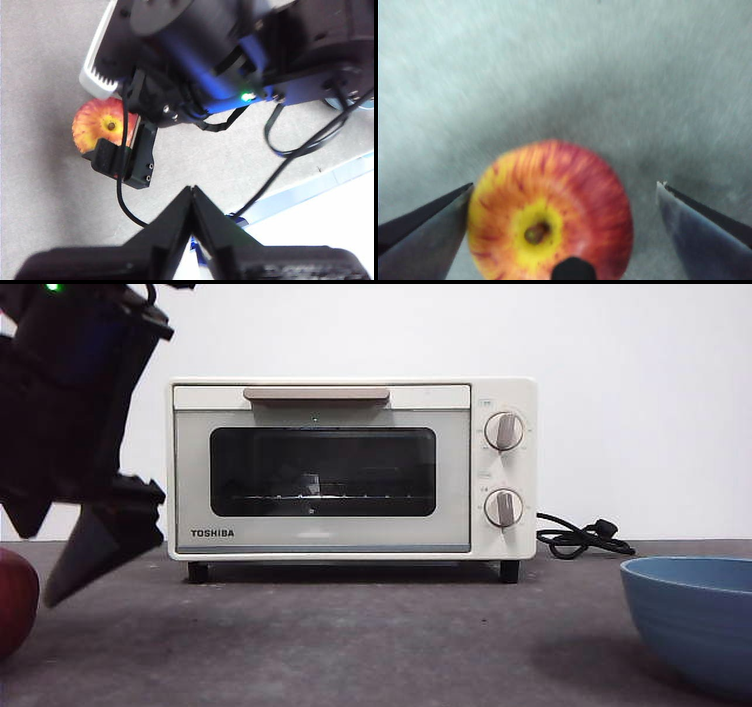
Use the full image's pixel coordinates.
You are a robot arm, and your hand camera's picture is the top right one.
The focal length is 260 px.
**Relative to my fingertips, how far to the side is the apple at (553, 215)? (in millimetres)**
Left by 6 millimeters.

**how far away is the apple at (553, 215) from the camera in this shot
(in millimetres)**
99 millimeters.

